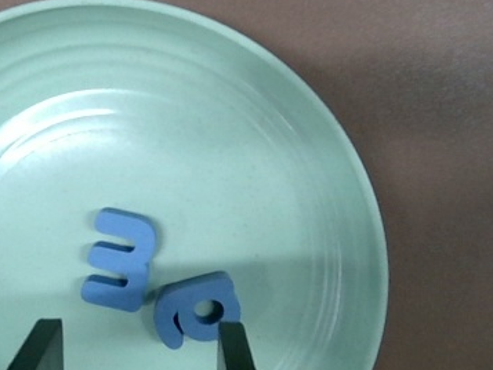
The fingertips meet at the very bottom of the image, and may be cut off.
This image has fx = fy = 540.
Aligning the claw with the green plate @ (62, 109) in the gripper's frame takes 3 cm to the left and 8 cm up.
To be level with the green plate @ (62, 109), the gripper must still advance 5 cm.
